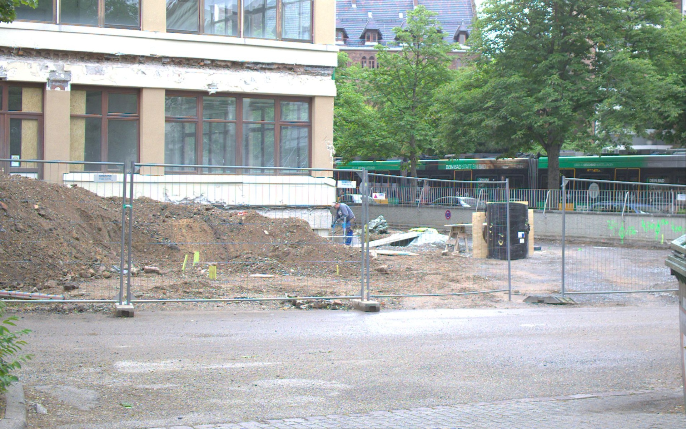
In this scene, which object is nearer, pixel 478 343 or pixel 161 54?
pixel 478 343

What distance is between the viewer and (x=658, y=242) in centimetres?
3963

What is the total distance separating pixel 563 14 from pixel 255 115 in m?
15.7

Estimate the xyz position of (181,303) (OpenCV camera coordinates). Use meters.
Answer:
(-2.25, 1.31, 17.31)

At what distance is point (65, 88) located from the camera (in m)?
35.1

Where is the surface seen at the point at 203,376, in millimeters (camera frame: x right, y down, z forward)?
(-1191, 1439, 10666)

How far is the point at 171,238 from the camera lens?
25535mm

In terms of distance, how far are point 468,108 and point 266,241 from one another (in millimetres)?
24346

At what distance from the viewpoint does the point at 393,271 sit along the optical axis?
25.2m

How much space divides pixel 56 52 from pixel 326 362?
25184 millimetres

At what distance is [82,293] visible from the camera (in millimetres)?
18026

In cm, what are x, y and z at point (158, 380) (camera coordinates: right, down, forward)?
(-155, 143, 1039)

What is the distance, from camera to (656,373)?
37.2ft

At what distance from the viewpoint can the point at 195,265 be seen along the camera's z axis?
23200 millimetres

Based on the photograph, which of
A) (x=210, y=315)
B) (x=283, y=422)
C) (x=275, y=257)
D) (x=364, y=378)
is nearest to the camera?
(x=283, y=422)

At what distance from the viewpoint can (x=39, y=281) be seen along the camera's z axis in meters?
20.0

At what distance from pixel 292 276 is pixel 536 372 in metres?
12.3

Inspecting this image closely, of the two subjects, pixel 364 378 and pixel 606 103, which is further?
pixel 606 103

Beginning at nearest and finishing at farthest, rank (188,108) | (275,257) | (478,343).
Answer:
1. (478,343)
2. (275,257)
3. (188,108)

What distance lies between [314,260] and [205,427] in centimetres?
1796

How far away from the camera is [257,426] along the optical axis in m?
8.37

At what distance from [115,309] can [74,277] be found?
432 centimetres

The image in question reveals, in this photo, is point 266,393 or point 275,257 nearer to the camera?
point 266,393
